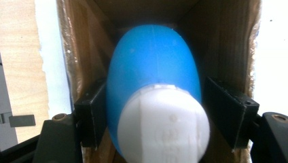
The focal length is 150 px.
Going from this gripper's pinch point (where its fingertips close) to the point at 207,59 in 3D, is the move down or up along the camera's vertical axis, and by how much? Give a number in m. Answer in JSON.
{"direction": "up", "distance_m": 0.026}

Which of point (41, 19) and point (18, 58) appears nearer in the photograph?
point (41, 19)

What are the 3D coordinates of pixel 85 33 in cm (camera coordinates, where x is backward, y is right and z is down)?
(-9.5, -3.8, -3.1)

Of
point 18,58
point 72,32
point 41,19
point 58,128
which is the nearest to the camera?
point 58,128

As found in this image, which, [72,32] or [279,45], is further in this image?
[279,45]

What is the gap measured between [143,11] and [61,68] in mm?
168

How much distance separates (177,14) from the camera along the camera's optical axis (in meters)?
0.17

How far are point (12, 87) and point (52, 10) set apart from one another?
6.07 inches

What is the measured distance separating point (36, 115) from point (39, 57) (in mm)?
107

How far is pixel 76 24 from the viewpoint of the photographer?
84 mm

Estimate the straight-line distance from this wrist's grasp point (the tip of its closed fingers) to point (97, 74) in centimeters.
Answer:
4.5

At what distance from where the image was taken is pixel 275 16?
0.760 feet

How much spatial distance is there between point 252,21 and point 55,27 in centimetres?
25.8

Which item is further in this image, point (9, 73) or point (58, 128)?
point (9, 73)

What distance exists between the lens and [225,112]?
75mm

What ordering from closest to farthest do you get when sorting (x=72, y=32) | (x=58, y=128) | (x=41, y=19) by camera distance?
1. (x=58, y=128)
2. (x=72, y=32)
3. (x=41, y=19)

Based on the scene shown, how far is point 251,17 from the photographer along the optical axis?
0.254 ft

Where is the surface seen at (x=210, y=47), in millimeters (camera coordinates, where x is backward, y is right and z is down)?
(-120, 54, -28)

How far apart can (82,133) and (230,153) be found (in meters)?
0.08

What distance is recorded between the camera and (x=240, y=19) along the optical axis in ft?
0.28

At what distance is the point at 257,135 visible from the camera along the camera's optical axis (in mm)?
63

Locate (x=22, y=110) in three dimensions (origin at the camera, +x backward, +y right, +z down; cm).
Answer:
(-26.7, -22.3, 5.4)

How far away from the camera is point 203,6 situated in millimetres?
128

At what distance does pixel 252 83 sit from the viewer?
0.254 feet

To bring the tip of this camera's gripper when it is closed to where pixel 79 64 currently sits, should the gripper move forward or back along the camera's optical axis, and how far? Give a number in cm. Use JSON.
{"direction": "back", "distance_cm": 2.8}

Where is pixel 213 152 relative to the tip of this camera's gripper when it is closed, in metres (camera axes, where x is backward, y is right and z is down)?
(-0.005, 0.047, 0.050)

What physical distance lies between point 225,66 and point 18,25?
31.4cm
